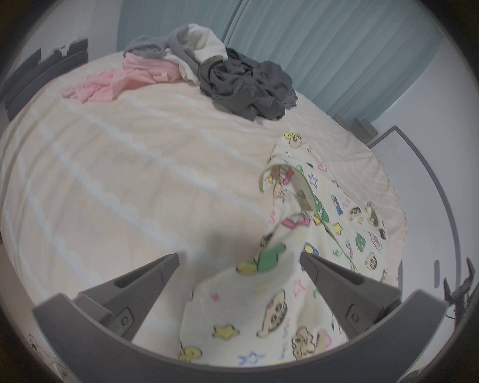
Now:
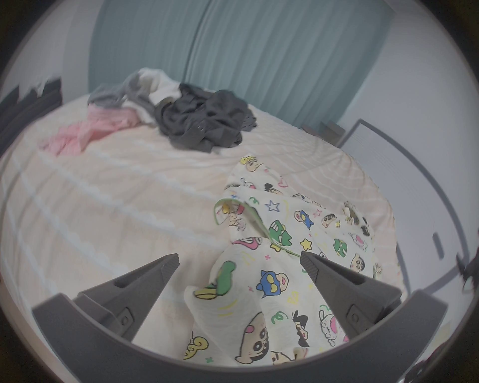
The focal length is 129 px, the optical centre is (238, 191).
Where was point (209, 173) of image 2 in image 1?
[253, 140]
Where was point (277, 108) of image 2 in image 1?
[313, 94]
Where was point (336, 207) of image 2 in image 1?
[361, 205]
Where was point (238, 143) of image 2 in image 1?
[279, 118]
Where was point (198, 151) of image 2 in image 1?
[241, 117]
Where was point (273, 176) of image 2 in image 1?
[315, 157]
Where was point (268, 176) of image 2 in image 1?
[310, 157]
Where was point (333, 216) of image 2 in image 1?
[359, 211]
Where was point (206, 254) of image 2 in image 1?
[248, 220]
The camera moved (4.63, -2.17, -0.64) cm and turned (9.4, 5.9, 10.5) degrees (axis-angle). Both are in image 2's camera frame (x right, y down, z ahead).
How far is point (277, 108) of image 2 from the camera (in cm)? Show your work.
Match in image 1: (313, 94)
Lens distortion: too large to triangulate
Depth ≈ 120.2 cm
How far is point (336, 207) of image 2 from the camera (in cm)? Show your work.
Match in image 1: (361, 205)
Lens distortion: too large to triangulate
Depth ≈ 34.7 cm
